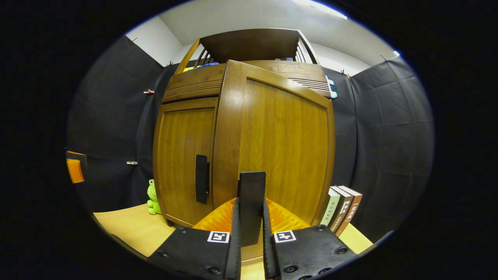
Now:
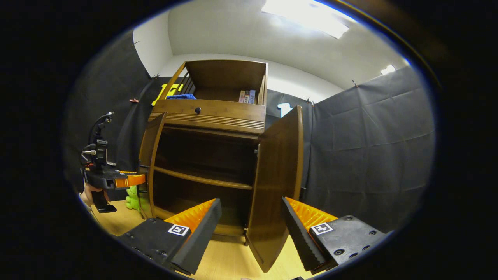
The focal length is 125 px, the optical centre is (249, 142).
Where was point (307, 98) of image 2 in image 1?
[342, 71]
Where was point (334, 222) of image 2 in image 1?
on the gripper
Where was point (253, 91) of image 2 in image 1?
[289, 59]
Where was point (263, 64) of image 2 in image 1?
[294, 31]
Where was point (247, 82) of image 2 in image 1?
[279, 51]
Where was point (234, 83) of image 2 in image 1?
[263, 53]
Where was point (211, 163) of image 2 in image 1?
hidden
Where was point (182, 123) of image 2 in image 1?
[210, 92]
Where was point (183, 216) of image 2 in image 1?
on the gripper
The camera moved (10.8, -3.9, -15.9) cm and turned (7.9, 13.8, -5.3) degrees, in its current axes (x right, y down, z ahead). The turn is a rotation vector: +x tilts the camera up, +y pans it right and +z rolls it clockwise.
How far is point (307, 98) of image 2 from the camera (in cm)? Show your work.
In image 1: (342, 71)
Lens distortion: too large to triangulate
Depth ≈ 132.4 cm
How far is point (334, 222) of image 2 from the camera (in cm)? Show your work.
In image 1: it moves with the camera, so can't triangulate
Depth ≈ 5.9 cm
